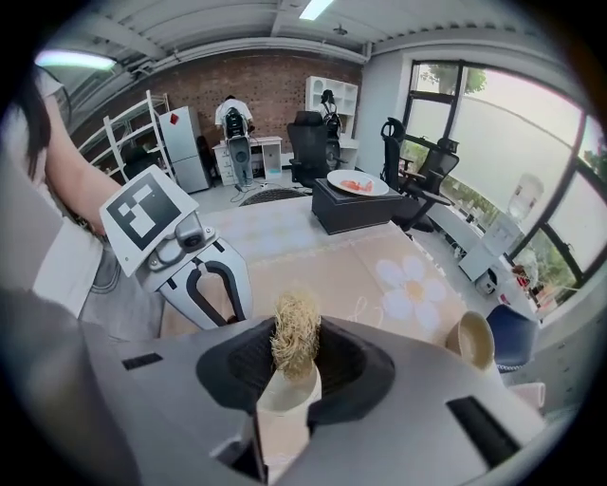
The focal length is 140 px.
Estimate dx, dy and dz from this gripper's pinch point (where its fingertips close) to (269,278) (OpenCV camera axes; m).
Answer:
(-0.049, 0.009, 0.157)

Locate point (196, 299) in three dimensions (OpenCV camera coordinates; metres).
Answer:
(-0.111, 0.058, 0.130)

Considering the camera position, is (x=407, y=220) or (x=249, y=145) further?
(x=249, y=145)

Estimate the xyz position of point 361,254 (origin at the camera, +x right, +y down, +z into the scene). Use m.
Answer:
(0.139, 0.021, 0.305)

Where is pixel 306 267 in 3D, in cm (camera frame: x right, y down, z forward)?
(1.4, 4.3, 28.3)

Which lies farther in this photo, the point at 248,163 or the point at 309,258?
the point at 248,163

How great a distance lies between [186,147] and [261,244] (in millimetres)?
2830

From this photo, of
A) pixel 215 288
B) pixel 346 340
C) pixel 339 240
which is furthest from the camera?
pixel 339 240

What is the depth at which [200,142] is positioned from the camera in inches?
77.12

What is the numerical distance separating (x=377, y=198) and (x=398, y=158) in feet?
2.888

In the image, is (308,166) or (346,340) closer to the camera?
(346,340)

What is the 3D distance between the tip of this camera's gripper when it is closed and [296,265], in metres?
0.180

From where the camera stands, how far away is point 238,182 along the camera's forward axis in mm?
2502

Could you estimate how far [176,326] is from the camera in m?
0.186

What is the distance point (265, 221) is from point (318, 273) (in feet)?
0.683

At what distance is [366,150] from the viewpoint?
249.9 centimetres

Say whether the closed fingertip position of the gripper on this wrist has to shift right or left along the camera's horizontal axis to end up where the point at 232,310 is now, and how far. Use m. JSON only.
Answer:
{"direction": "left", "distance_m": 0.106}

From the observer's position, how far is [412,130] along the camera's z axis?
5.719ft

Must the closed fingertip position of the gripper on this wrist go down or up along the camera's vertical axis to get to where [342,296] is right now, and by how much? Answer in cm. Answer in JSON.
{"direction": "down", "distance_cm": 3.7}

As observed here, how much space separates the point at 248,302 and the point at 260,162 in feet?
9.856

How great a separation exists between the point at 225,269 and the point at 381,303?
0.257 meters

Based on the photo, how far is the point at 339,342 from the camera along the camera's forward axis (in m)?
0.070

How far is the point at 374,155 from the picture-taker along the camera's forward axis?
2370 millimetres

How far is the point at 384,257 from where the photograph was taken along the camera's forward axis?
30.0 centimetres

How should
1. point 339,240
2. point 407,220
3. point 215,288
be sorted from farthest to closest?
point 407,220 > point 339,240 > point 215,288

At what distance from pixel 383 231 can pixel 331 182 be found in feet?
0.654

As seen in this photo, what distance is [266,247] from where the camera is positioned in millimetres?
318
